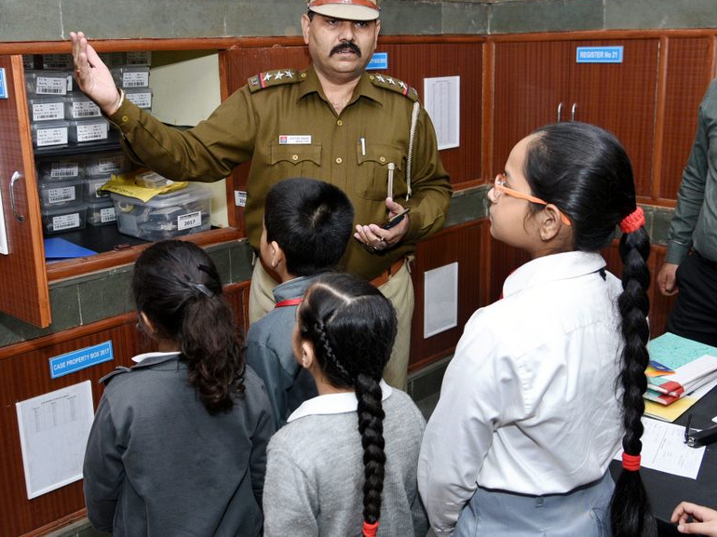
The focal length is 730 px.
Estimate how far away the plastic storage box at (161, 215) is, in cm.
267.4
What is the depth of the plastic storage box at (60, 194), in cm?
262.3
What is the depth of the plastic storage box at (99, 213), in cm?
275.0
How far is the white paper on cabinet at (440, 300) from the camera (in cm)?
373.4
